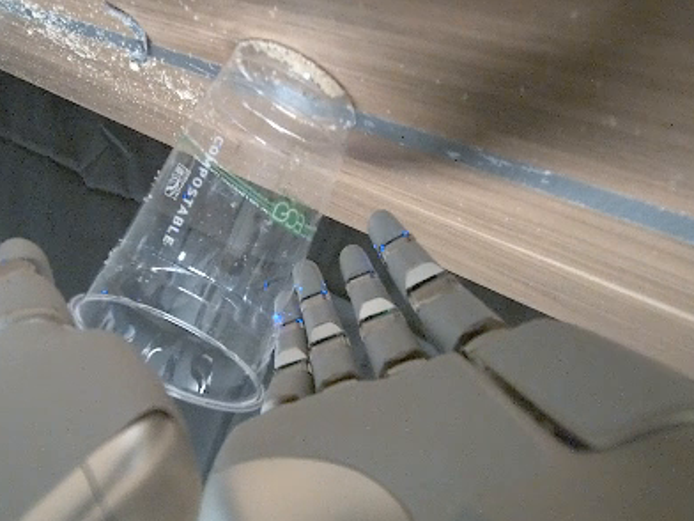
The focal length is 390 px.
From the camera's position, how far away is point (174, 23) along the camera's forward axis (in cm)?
16.9

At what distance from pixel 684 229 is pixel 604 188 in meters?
0.029

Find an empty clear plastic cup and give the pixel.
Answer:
(225, 220)

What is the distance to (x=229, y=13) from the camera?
145mm

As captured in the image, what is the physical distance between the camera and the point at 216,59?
18.7cm

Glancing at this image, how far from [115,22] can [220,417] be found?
39.0 centimetres

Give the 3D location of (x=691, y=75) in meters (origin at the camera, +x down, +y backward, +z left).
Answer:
(-0.034, -0.099, -0.068)

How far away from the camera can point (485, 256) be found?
307mm

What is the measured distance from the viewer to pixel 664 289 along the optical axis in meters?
0.219

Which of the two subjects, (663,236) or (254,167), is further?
(663,236)

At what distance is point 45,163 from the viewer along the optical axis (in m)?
0.598

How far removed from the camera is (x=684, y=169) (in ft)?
0.422

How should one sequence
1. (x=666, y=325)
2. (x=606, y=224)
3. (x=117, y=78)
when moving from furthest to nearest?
(x=117, y=78) > (x=666, y=325) > (x=606, y=224)

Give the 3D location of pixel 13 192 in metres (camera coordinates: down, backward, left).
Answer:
(-0.116, -0.611, 0.600)

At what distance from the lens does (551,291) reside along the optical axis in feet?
1.038

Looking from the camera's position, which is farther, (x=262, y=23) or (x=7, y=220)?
(x=7, y=220)

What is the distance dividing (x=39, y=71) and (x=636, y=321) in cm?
64.5
